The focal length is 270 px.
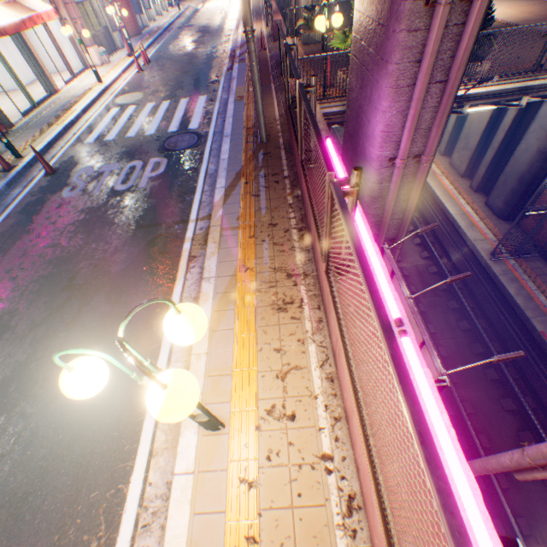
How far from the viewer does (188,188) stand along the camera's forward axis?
704cm

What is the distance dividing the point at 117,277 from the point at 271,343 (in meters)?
3.43

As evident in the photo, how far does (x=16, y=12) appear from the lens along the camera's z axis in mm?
10500

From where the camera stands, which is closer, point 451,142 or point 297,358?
point 297,358

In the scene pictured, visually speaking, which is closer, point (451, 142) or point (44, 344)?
point (44, 344)

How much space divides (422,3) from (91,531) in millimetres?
8184

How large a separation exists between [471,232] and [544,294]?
378cm

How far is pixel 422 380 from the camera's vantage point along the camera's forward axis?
2596 mm

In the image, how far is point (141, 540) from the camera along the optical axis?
283 cm

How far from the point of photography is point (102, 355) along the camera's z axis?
5.30ft

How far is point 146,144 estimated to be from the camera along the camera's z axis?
29.6 ft

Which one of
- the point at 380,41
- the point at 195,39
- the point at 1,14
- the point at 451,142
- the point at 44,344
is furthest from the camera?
the point at 195,39

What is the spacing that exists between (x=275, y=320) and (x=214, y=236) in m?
2.30

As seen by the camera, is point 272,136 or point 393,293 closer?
point 393,293

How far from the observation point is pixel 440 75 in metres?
4.92

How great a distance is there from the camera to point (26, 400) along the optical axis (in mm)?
3920

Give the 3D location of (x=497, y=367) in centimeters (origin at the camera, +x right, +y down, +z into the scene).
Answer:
(818, 346, 1001)

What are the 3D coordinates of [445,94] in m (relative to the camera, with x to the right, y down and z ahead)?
(3.06, -3.18, 4.86)

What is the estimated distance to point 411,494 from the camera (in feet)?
6.33

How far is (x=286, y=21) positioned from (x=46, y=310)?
17.1 m

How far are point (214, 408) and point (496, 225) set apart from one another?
15.4 m

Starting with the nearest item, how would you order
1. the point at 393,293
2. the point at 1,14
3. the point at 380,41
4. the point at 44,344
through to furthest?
1. the point at 393,293
2. the point at 44,344
3. the point at 380,41
4. the point at 1,14

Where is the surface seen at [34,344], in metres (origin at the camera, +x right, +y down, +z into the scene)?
(-3.94, 1.16, 4.51)
